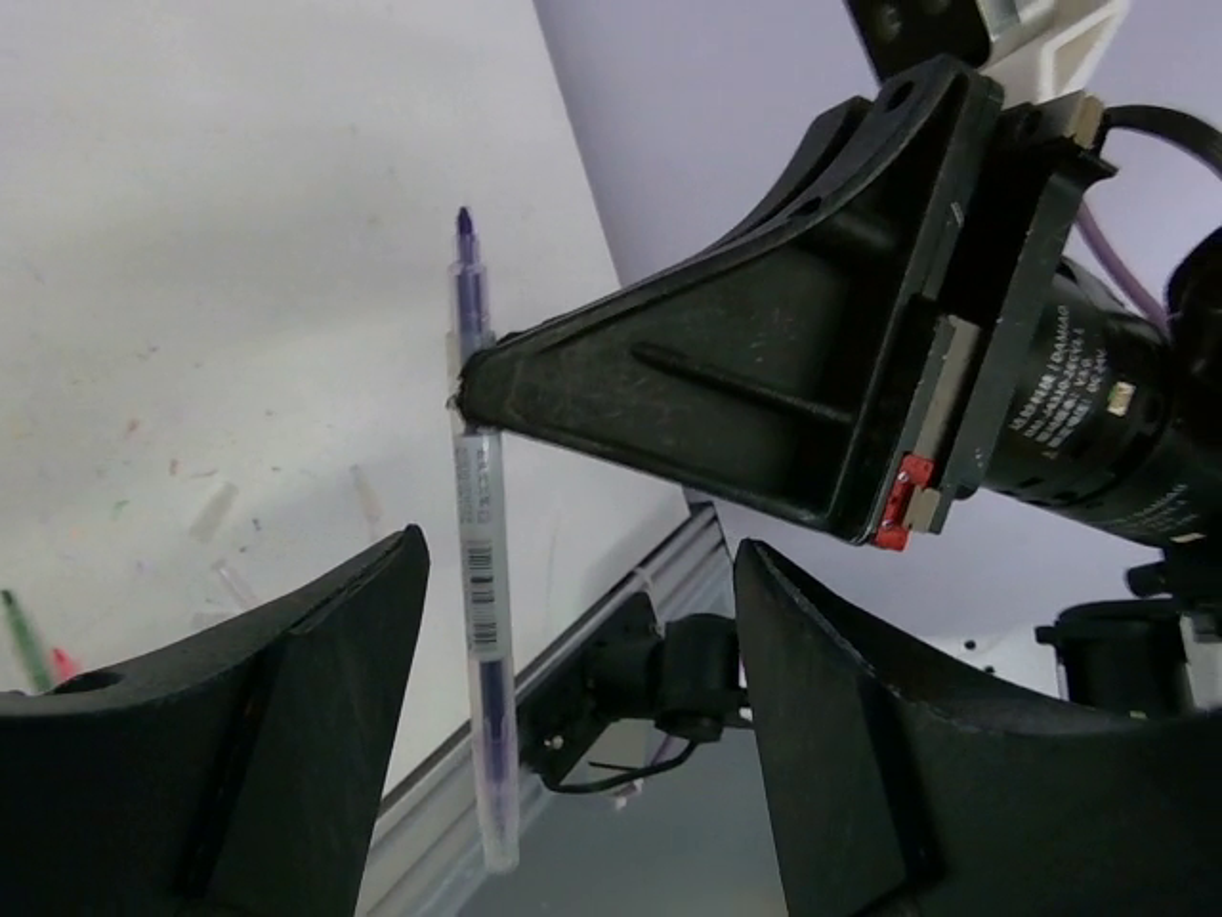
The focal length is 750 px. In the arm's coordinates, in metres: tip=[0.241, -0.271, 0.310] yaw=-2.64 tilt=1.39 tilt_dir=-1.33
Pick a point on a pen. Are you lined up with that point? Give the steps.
Pen: at (480, 574)
Spot straight below the gripper: (510, 563)
Error right in the image ~ -0.006 m
Error up in the image ~ -0.003 m
Image right, in the arm's axes = (cos(yaw), sin(yaw)) = (cos(-2.64), sin(-2.64)) = (-0.877, -0.481)
Image up, in the arm's axes = (-sin(yaw), cos(yaw)) = (0.481, -0.877)
Move = error right * image right + error up * image up = -0.006 * (-0.877, -0.481) + (-0.003) * (0.481, -0.877) = (0.004, 0.006) m
Goal = tip + move = (0.241, -0.271) + (0.004, 0.006) = (0.245, -0.265) m
Length of the move = sqrt(0.004**2 + 0.006**2) = 0.007 m
Lined up (within 0.02 m)? 0.007 < 0.02, so yes
